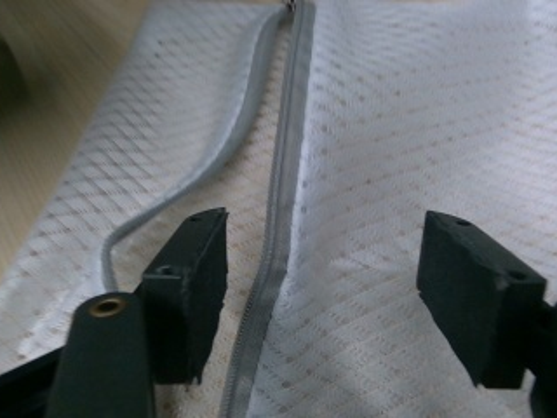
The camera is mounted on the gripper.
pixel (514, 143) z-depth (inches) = 5.4
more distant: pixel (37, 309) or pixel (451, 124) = pixel (451, 124)
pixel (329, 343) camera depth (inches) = 4.3
